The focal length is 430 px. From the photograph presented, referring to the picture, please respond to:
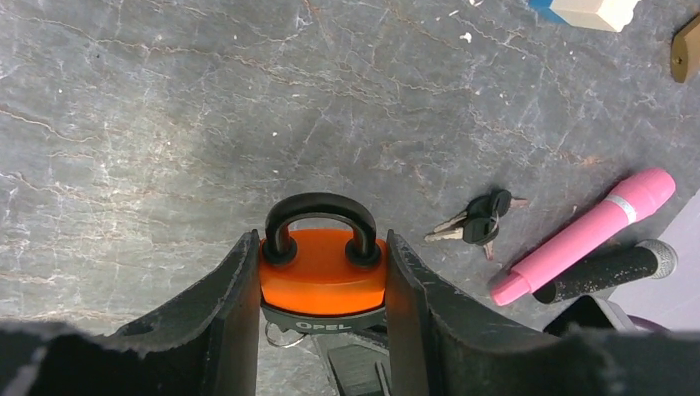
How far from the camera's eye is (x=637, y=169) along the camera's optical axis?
19.97 inches

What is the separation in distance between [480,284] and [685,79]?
0.292 metres

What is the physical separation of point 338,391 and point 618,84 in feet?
1.293

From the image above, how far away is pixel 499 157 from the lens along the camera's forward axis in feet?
1.262

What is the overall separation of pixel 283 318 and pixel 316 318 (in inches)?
0.46

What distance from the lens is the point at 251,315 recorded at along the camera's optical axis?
11.5cm

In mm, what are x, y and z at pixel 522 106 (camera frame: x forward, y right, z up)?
(369, 145, 77)

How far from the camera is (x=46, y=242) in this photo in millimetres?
235

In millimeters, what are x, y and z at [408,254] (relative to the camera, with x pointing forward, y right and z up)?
(125, 17, -16)

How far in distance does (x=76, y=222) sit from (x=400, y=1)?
235 mm

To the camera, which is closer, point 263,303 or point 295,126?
point 263,303

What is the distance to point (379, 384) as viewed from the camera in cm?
20.3

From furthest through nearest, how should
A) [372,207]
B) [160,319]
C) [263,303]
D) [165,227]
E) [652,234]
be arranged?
[652,234] → [372,207] → [165,227] → [263,303] → [160,319]

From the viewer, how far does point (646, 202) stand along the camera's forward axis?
469 millimetres

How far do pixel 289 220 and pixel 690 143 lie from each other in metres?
0.597

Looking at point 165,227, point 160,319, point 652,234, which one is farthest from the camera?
point 652,234

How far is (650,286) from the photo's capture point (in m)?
0.644

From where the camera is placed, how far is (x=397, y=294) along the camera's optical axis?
120mm

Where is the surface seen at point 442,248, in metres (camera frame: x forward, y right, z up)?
(0.403, 0.084, -0.046)

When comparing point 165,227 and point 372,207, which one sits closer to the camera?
point 165,227

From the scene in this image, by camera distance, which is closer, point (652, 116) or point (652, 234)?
point (652, 116)

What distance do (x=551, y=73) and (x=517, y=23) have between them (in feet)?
0.217

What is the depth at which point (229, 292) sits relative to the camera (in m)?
0.095
